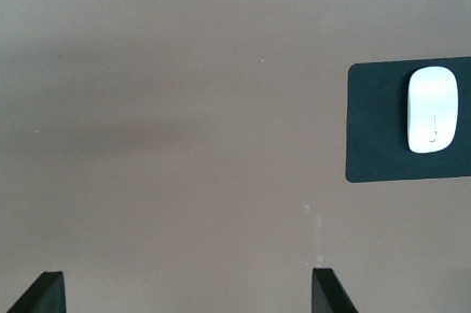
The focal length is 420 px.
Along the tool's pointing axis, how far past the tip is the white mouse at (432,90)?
About 0.340 m along the axis.
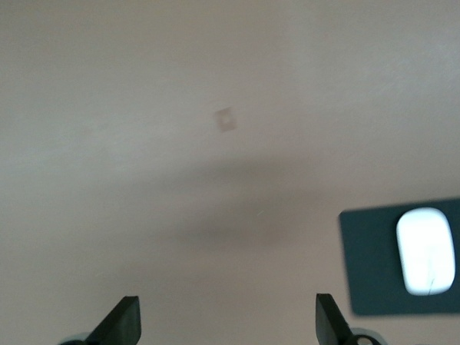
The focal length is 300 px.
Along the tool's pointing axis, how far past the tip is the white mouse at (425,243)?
About 0.192 m along the axis.
